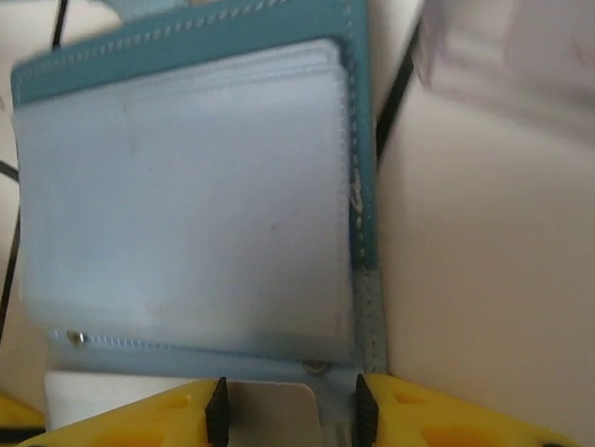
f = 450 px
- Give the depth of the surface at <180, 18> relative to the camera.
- Around 11 centimetres.
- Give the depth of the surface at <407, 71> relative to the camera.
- Around 9 centimetres.
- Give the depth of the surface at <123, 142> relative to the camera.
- Around 11 centimetres.
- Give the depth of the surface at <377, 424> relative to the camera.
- Around 8 centimetres.
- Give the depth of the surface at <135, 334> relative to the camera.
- Around 11 centimetres.
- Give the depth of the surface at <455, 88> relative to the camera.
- Around 9 centimetres.
